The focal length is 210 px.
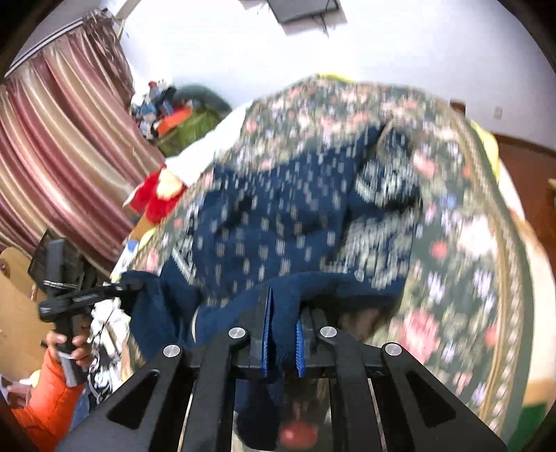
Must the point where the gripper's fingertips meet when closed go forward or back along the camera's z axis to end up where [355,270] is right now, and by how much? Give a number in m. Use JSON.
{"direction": "forward", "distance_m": 0.099}

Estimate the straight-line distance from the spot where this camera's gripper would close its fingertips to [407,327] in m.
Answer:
0.140

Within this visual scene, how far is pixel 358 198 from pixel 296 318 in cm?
24.2

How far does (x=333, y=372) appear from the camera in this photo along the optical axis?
62 mm

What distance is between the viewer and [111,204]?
1306 mm

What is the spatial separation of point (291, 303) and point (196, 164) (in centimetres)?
71.9

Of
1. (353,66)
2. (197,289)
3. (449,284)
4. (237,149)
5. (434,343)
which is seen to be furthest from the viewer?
(353,66)

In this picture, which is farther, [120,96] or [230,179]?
[120,96]

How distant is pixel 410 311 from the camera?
0.578 feet

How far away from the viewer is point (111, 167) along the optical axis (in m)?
1.318

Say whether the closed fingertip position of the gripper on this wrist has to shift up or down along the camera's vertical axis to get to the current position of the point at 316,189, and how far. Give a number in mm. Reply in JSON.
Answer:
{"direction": "up", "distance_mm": 102}

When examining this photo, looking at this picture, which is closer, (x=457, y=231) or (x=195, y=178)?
(x=457, y=231)

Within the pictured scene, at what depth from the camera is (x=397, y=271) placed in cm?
20.3

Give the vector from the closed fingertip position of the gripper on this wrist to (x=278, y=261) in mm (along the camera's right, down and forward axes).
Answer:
(-1, -5, 120)

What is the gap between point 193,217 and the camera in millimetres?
472

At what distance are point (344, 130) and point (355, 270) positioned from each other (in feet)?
1.016

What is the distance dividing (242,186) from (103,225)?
61.45 inches

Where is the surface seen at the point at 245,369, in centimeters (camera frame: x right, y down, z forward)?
(-1.1, 4.6, 6.2)

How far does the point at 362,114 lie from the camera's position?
432 millimetres

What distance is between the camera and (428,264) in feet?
0.651

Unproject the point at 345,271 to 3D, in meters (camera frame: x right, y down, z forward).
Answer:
(0.076, 0.042, 0.234)

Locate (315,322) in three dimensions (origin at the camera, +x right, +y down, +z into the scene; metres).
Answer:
(0.015, 0.038, 0.085)

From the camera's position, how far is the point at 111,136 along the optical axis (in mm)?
1261

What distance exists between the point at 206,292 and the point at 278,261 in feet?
0.388

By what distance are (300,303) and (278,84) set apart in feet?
5.456

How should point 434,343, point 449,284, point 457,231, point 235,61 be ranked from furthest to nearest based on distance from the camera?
point 235,61 → point 457,231 → point 449,284 → point 434,343

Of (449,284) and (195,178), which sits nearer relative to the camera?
(449,284)
